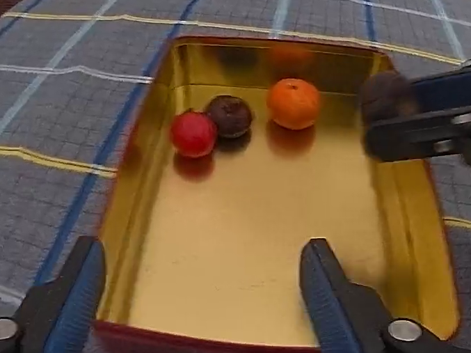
(1) Would the red fruit at x=192, y=129 go between two walls 0.014 metres apart? Reply YES or NO.
Solution: NO
(2) How far from the camera would you say the dark fruit at x=231, y=113 is? No need to be exact. Use a full sentence.
Solution: The scene depth at the dark fruit at x=231, y=113 is 0.31 metres.
